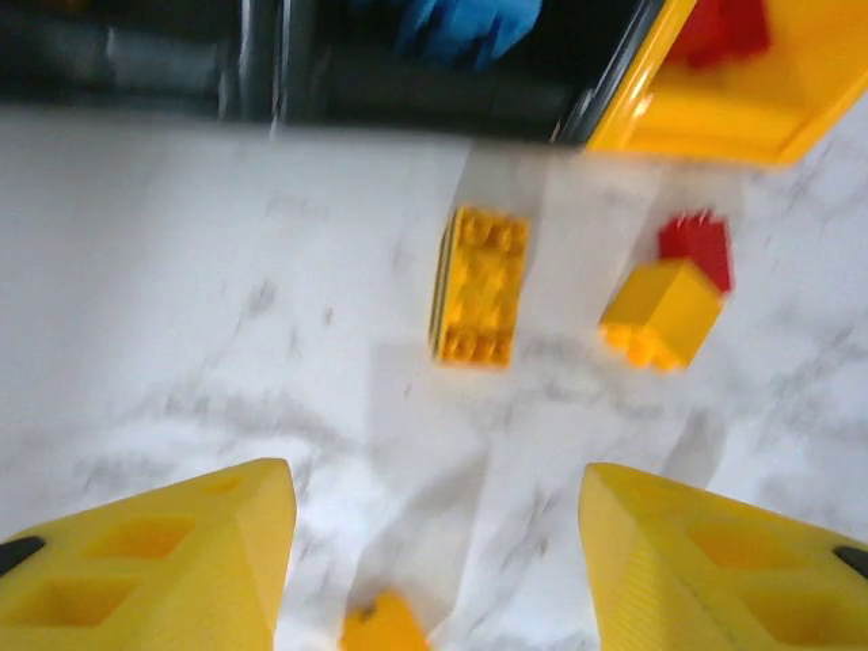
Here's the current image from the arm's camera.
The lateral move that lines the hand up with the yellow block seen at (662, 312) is four inches right.
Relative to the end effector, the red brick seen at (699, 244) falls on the right.
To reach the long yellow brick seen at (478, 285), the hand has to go right.
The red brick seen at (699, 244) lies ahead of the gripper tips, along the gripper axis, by seven inches.
